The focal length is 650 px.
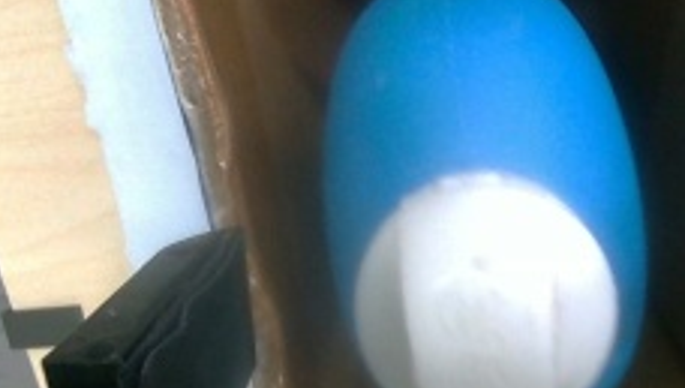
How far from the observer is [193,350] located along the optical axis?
0.270 feet

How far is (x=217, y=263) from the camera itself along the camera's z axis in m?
0.092

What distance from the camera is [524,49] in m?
0.079

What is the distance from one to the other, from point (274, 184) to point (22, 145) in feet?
0.792

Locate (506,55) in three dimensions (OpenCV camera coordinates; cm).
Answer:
(2.0, -1.7, 7.8)

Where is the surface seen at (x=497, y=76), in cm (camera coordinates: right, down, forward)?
(1.8, -1.4, 7.6)

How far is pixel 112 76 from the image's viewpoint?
302mm

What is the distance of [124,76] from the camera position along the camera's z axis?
0.301m

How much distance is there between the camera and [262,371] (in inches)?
4.43

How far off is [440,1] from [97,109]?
0.252 m

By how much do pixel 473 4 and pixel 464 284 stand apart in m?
0.037

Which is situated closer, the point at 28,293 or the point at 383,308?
the point at 383,308

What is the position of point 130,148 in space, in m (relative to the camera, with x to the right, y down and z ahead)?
(-0.093, -0.019, 0.307)

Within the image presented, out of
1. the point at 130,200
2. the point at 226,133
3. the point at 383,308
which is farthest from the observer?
the point at 130,200

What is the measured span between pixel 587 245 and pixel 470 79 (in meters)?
0.024

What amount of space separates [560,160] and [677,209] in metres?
0.094

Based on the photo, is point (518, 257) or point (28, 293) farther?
point (28, 293)

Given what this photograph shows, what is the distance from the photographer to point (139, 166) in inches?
12.11

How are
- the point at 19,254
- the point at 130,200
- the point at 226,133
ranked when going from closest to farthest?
the point at 226,133
the point at 130,200
the point at 19,254

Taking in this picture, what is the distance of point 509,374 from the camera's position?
0.072 meters

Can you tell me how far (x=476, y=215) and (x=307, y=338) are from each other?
2.93 inches

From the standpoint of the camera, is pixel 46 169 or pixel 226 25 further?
pixel 46 169

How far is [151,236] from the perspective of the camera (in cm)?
31.3
